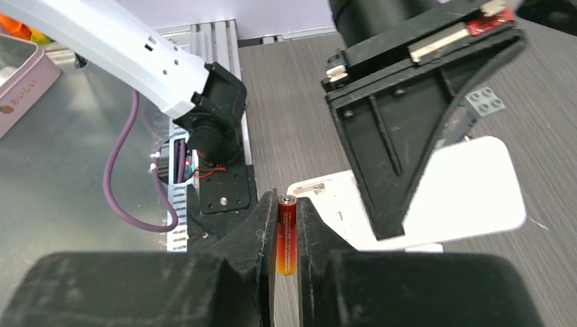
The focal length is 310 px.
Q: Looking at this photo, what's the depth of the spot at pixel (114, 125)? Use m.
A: It's roughly 0.520 m from the lens.
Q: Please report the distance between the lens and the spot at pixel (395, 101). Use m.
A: Depth: 0.173 m.
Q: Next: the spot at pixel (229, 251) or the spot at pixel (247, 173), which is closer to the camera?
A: It's the spot at pixel (229, 251).
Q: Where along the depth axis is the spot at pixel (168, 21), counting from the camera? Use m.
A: Roughly 0.623 m from the viewpoint.
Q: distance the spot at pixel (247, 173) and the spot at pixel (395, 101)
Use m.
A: Just about 0.316 m.
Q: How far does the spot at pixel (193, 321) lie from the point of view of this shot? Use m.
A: The spot at pixel (193, 321) sits about 0.029 m away.
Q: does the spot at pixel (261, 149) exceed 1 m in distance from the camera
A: No
